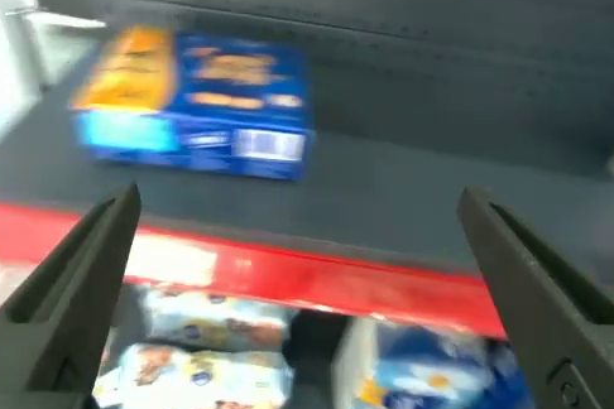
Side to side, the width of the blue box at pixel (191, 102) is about 16 centimetres.
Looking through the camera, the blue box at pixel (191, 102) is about 29 centimetres away.
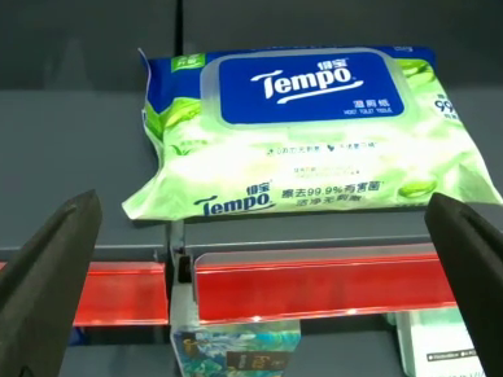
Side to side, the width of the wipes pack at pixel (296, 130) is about 10 centimetres.
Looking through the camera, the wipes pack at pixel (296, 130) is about 22 centimetres away.
